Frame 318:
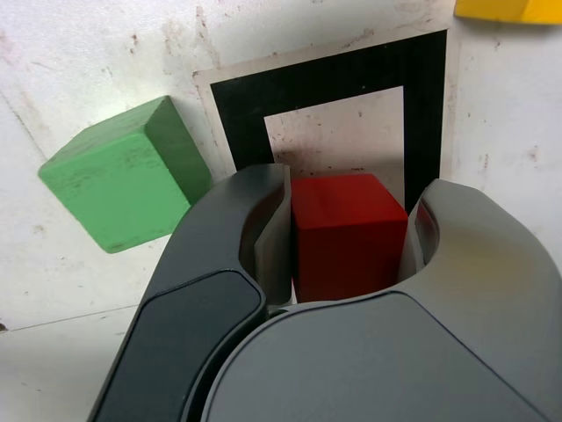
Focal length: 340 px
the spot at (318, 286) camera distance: 12.0 cm.
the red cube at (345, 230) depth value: 11.3 cm.
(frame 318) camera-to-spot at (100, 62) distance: 13.1 cm.
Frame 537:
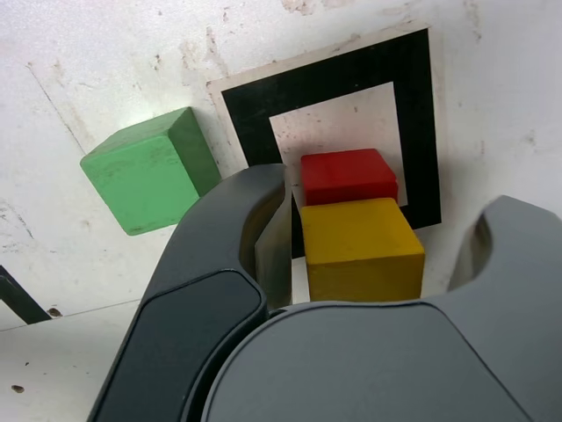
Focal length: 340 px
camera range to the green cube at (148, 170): 14.1 cm.
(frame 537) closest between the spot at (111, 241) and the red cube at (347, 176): The red cube at (347, 176).
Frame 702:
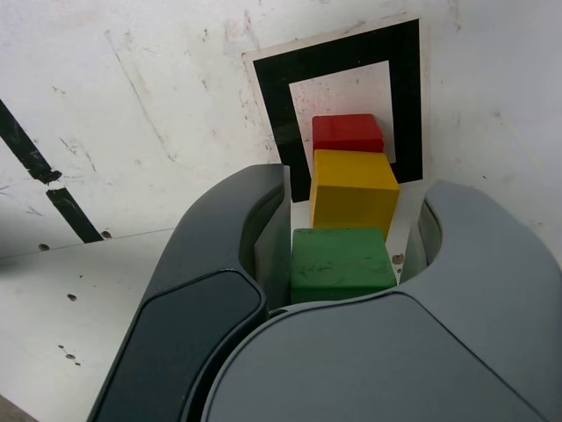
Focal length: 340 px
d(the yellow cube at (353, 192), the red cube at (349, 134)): 5.0 cm.
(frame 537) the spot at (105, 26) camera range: 14.8 cm.
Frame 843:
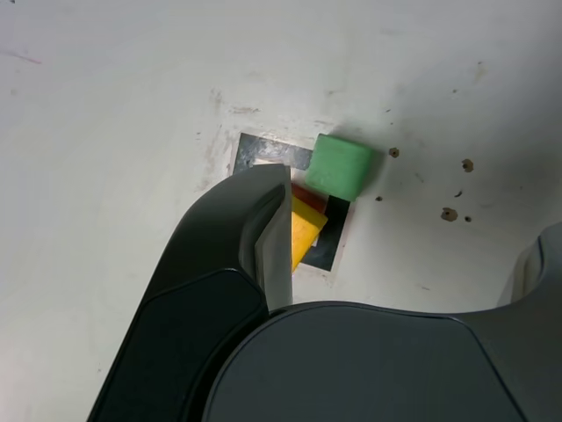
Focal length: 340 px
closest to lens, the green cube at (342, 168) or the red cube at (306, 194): The green cube.
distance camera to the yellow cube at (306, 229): 24.9 cm.
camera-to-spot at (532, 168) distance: 24.4 cm.
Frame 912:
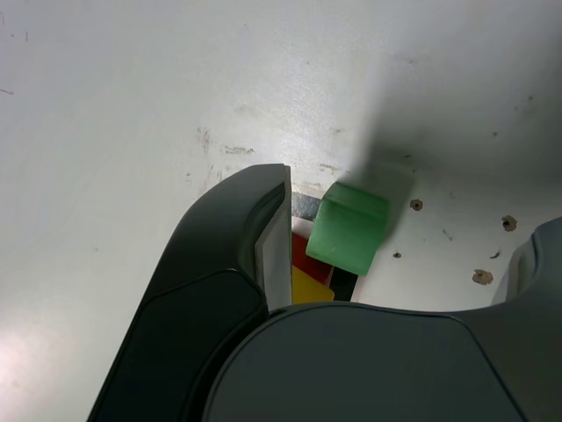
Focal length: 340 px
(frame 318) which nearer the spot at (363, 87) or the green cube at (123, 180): The green cube at (123, 180).
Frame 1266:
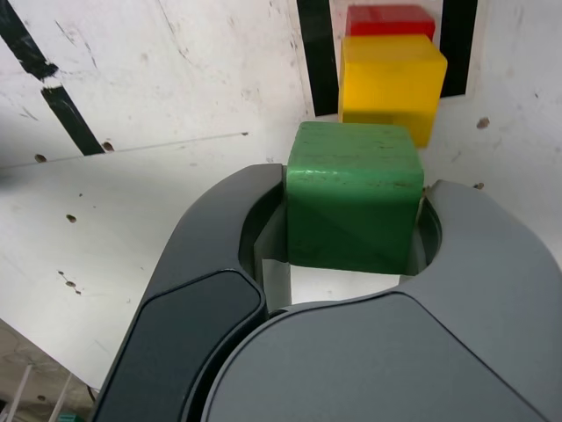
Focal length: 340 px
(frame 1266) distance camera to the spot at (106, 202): 31.1 cm.
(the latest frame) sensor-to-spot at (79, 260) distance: 37.4 cm.
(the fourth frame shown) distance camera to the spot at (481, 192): 25.6 cm.
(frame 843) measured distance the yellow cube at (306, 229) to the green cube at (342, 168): 5.0 cm.
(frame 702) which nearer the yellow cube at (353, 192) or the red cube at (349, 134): The yellow cube.
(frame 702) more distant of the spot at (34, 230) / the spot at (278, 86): The spot at (34, 230).
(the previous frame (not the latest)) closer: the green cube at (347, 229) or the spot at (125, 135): The green cube at (347, 229).
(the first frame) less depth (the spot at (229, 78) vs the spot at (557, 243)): The spot at (229, 78).
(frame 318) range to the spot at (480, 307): 6.1 cm.
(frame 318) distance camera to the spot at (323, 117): 15.0 cm.
